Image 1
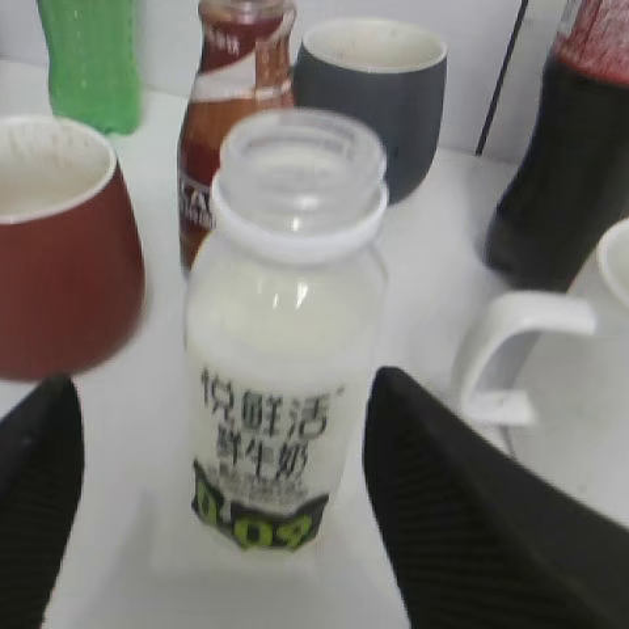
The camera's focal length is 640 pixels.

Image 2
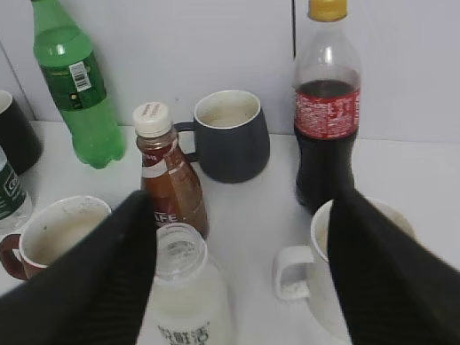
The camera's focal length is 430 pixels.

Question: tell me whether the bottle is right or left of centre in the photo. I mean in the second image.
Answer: left

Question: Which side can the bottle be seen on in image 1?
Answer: right

